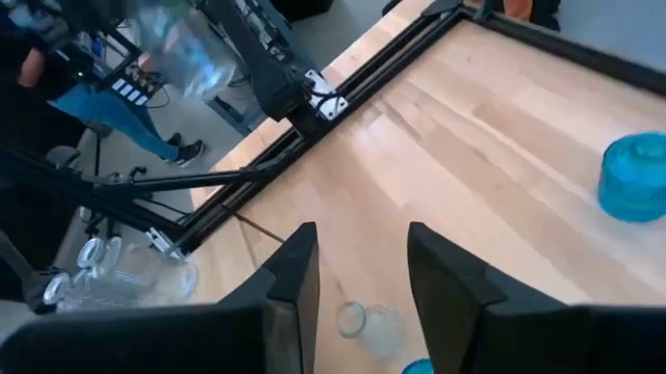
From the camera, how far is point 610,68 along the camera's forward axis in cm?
45.6

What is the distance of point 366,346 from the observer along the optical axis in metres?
0.44

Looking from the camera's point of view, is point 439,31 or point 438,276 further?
point 439,31

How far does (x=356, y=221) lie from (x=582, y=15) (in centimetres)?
173.7

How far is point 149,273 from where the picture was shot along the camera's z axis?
1.356 feet

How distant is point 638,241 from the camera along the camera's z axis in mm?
360

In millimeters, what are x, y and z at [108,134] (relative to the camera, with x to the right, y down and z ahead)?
(-2391, -547, 3616)

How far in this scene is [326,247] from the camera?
564 millimetres

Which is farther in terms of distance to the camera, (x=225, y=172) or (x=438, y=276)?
(x=225, y=172)

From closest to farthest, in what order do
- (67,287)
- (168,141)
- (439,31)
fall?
(67,287) < (439,31) < (168,141)

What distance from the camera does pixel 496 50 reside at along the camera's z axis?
582 mm

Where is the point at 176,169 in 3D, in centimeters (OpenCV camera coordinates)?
(-119.9, -12.0, 262.0)

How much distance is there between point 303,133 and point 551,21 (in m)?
1.49

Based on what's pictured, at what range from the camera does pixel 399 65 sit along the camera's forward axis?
67.3 centimetres

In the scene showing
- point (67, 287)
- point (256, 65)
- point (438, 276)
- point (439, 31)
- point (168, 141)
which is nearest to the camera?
point (438, 276)

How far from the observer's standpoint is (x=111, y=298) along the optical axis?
40.7 centimetres

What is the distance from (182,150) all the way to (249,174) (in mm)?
2154

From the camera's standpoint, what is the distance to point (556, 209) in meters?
0.41

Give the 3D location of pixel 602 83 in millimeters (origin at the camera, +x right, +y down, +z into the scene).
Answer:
(373, -140, 462)

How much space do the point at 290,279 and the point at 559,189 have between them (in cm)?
45.9

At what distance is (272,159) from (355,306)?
419 millimetres

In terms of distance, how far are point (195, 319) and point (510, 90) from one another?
0.60 meters

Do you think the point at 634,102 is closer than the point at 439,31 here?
Yes
